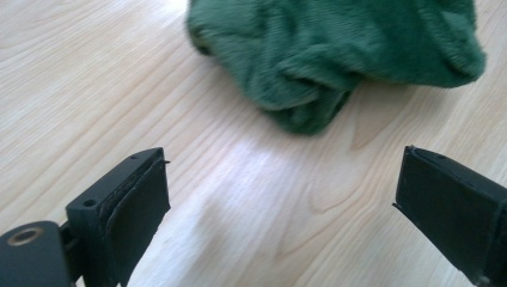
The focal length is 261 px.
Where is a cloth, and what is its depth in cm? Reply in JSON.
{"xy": [334, 54], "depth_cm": 11.3}
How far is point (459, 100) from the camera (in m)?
0.154
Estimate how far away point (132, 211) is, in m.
0.070
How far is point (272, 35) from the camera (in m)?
0.119
